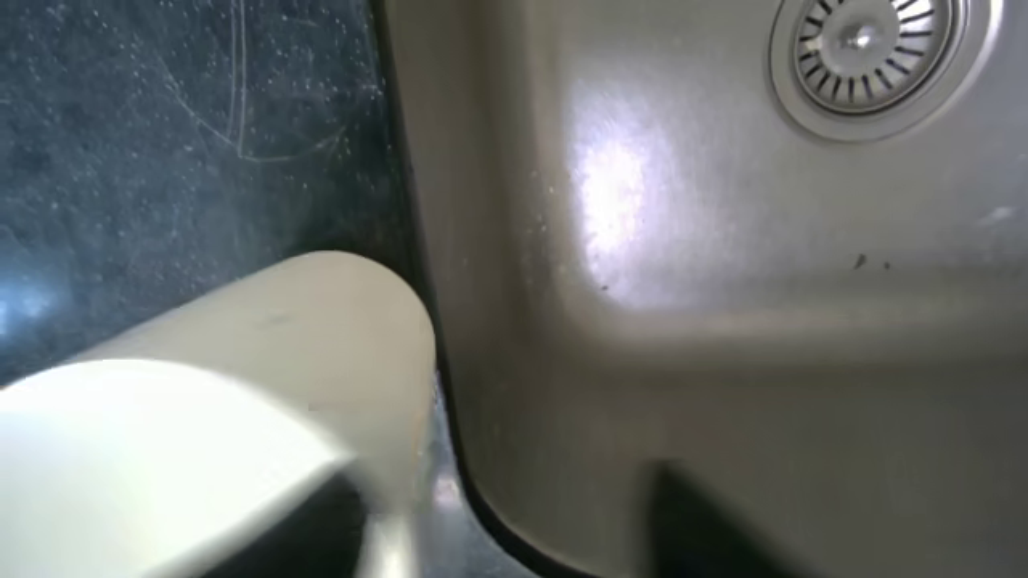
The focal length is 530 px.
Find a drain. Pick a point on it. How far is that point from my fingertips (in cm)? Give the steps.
Where the fingertips would meet: at (513, 455), depth ≈ 9.9 cm
Drain: at (869, 42), depth ≈ 28.5 cm
Ahead = object depth - fingertip depth = 28.5 - 9.9 = 18.6 cm
Right of the fingertips ≈ 19.5 cm
Down from the fingertips ≈ -16.8 cm
Distance = √(ahead² + right² + down²) = √(18.6² + 19.5² + (-16.8)²) = 31.8 cm
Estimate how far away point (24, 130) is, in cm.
14.8
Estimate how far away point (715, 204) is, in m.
0.32
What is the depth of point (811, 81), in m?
0.29
